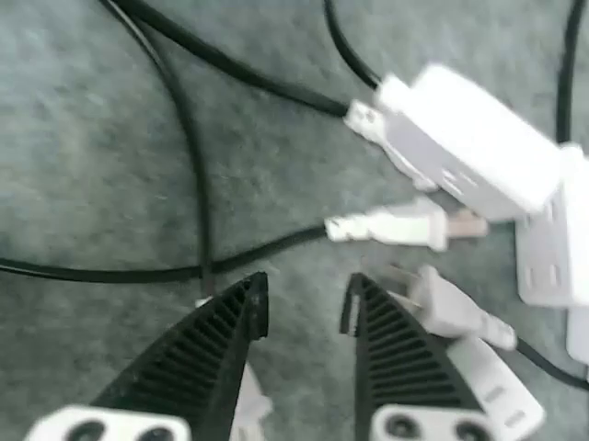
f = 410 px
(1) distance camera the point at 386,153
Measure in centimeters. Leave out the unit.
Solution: 15.7
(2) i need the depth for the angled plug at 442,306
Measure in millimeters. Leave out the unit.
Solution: 138
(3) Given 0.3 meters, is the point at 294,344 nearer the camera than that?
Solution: yes
